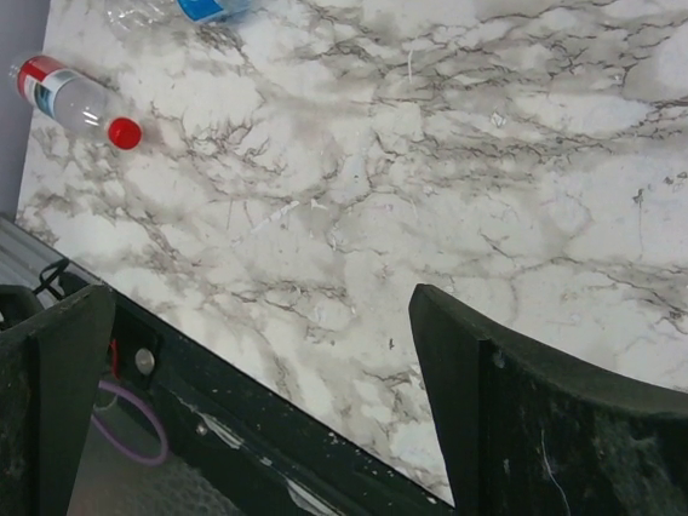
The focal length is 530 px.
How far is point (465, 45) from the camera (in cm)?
37.4
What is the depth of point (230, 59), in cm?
50.6
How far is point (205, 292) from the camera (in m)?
0.531
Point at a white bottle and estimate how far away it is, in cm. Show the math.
Position in the image: (58, 91)
Endpoints: (62, 125), (90, 79)
Span in pixels = sqrt((90 - 62)^2 + (125 - 79)^2) = 54 px
True span: about 5.9 cm
Depth = focal length * true span / span in pixels = 530 * 5.9 / 54 = 57.9 cm
